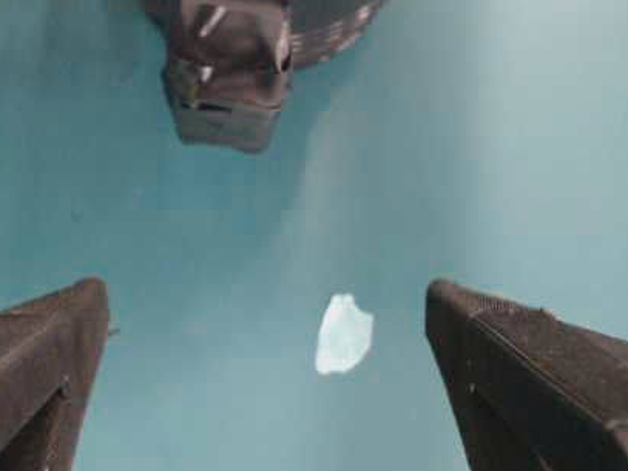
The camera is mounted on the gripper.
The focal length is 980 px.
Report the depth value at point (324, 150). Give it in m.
I'd estimate 0.235 meters.

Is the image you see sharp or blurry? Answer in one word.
Blurry

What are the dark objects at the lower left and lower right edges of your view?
Gripper fingers

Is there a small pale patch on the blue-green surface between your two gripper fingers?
Yes, there is

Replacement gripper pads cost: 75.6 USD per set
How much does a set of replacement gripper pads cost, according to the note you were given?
75.6 USD per set

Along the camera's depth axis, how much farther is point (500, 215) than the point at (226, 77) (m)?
Depth difference is 0.068 meters.

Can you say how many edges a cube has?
A cube has twelve edges.

